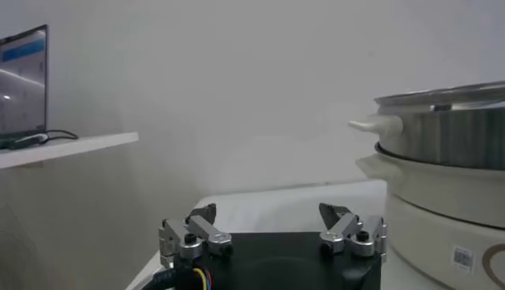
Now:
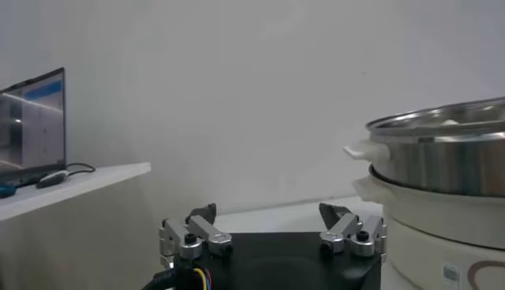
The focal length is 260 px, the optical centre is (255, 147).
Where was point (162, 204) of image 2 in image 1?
[151, 182]
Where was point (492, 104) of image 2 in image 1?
out of view
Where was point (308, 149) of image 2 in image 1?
[306, 132]
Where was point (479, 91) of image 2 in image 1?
[486, 80]
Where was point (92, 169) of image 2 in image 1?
[75, 136]
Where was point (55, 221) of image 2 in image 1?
[36, 194]
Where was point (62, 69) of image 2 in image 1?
[45, 26]
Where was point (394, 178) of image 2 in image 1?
[403, 153]
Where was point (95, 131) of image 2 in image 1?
[82, 102]
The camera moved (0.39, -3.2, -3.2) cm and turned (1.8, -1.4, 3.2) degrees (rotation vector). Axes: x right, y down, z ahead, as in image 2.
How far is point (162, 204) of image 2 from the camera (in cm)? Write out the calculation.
Match in image 1: (151, 182)
Lens distortion: small
Corrected for the turn = (151, 182) rotated by (-1.8, 1.4, -3.2) degrees = (160, 196)
Disparity in y = 196 - 204 = -8 px, too small to triangulate
Depth by eye ≈ 79.4 cm
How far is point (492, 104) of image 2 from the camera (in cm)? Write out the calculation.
Match in image 1: out of view, so can't triangulate
Depth by eye ≈ 42.7 cm
